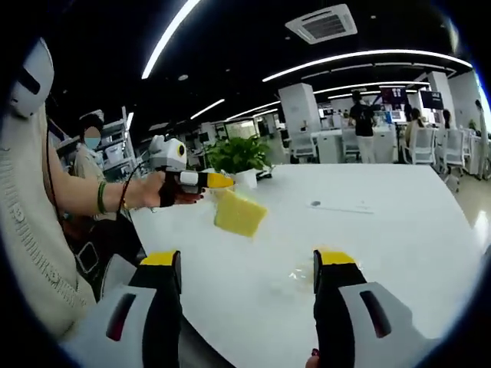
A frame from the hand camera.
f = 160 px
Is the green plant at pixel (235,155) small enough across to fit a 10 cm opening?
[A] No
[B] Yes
[A]
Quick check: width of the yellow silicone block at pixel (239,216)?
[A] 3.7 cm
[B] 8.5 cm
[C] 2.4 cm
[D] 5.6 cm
[B]
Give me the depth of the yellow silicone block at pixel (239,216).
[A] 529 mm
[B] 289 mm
[B]
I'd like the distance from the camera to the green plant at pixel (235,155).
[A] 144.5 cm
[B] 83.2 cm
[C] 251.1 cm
[B]
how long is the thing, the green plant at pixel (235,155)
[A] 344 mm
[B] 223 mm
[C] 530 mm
[A]
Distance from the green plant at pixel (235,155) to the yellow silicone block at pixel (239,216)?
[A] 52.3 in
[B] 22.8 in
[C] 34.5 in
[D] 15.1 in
[B]
